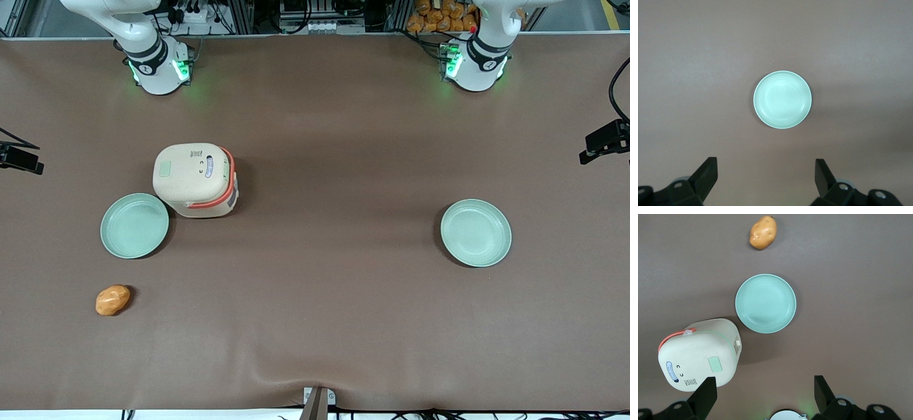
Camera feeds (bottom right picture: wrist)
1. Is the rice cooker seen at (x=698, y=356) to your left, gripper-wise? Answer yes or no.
Yes
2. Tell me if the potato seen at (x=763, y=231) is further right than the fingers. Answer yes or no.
No
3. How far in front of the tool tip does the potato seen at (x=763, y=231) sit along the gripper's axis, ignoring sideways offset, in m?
0.334 m in the pointing direction.
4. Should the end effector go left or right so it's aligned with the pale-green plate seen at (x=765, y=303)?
Looks like left.
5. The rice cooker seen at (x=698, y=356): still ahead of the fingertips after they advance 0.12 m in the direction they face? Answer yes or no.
Yes
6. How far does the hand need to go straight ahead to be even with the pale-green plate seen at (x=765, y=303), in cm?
I'd say 41.7 cm.
